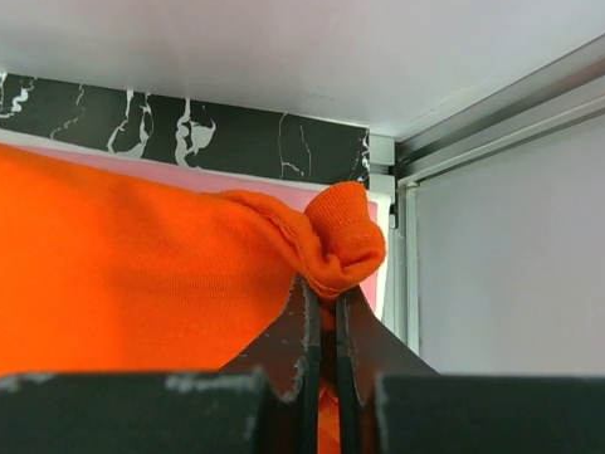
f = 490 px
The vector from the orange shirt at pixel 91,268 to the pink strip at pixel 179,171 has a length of 0.082 m.
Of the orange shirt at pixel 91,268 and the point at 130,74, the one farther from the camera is the point at 130,74.
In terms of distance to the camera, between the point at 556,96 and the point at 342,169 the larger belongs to the point at 342,169.
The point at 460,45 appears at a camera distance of 0.231 m.
